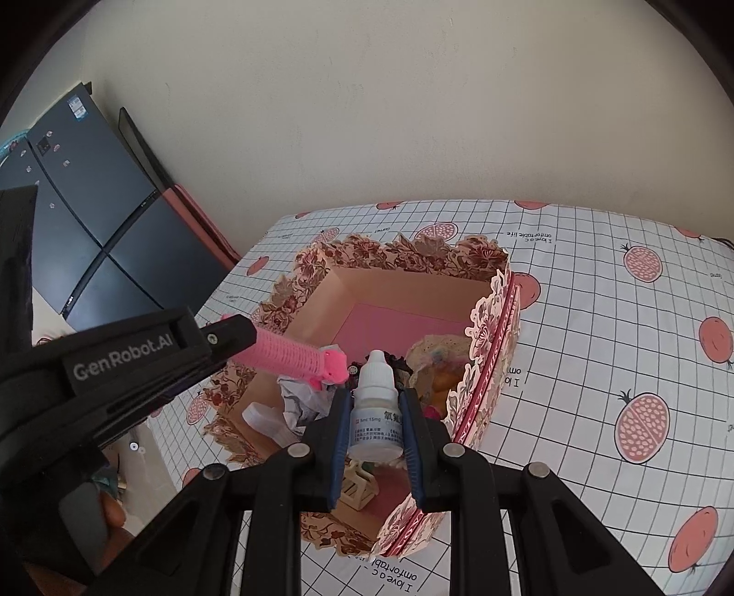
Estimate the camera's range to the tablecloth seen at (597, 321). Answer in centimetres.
23.0

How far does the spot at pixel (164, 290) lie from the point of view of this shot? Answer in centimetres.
117.7

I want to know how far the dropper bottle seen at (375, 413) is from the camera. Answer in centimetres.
11.3

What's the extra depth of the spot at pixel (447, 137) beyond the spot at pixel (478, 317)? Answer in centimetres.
26.2

